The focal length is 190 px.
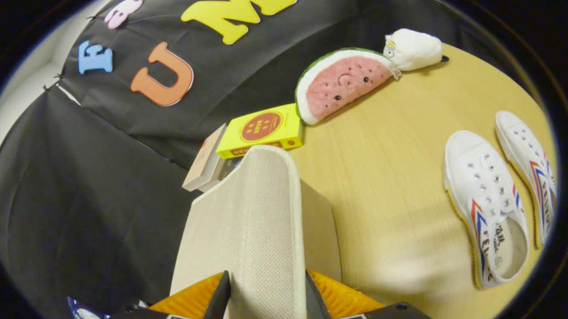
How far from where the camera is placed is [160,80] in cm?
68.8

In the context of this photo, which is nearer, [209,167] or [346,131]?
[346,131]

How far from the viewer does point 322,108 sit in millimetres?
471

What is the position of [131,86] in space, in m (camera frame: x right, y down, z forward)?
(-0.745, -0.470, 0.683)

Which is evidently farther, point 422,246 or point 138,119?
point 138,119

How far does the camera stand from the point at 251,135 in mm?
552

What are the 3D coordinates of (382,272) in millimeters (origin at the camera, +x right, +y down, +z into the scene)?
(136, 164, 191)

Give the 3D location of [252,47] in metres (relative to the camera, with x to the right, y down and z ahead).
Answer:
(-0.105, -0.494, 0.608)

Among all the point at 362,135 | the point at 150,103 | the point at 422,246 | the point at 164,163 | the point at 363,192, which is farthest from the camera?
the point at 164,163

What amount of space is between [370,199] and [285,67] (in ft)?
2.053

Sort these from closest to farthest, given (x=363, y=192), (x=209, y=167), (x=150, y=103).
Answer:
(x=363, y=192) → (x=209, y=167) → (x=150, y=103)

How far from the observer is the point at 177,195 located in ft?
3.136

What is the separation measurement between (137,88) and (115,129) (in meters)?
0.327

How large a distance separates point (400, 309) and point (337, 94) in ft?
1.548

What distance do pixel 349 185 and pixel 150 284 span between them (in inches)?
44.13

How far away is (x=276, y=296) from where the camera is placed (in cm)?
9.9

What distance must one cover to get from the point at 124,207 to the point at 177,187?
1.129 feet

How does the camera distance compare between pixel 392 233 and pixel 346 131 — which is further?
pixel 346 131

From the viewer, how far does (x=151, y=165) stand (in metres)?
0.902

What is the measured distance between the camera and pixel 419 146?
0.281 m

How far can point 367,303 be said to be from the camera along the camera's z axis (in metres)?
0.073

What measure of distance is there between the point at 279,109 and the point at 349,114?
22.3cm

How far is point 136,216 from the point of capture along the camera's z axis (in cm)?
74.9
